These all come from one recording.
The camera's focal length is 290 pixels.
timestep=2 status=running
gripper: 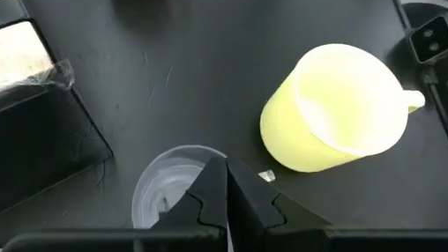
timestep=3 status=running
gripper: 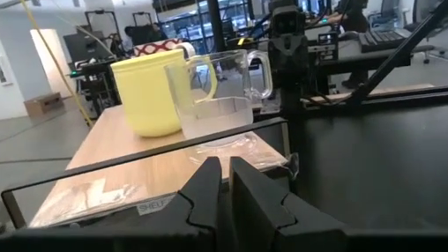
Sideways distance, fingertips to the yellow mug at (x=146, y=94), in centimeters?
To be in line with the yellow mug at (x=146, y=94), the fingertips should slide 6.7 cm to the left.

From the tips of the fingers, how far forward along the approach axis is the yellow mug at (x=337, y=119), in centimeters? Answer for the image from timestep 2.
Along the gripper's pointing direction, the yellow mug at (x=337, y=119) lies ahead of the fingertips by 14.5 cm.

